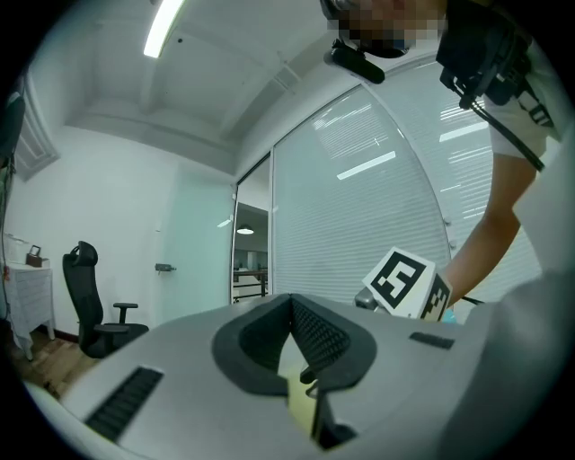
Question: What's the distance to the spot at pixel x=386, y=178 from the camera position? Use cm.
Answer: Somewhere near 56.3 centimetres.

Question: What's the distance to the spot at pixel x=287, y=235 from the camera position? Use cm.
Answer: Somewhere near 97.9 centimetres.

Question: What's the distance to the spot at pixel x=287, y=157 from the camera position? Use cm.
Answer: Somewhere near 115.4 centimetres.

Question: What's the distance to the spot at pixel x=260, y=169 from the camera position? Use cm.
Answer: Somewhere near 175.3 centimetres.

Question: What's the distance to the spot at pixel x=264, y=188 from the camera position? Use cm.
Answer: Somewhere near 245.1 centimetres.

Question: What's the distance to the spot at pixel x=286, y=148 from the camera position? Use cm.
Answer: Somewhere near 119.6 centimetres.

